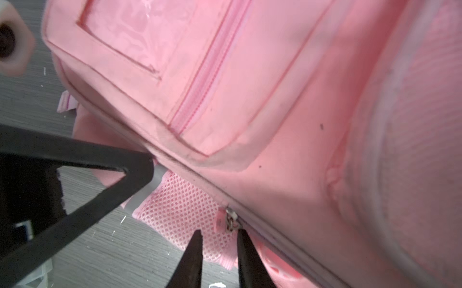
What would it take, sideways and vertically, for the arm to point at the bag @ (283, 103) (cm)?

Right 2.6 cm and up 7.2 cm.

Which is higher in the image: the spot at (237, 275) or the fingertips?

The fingertips.

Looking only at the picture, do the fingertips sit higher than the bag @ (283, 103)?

No.

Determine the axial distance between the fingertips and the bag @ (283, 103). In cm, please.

~0.5 cm.

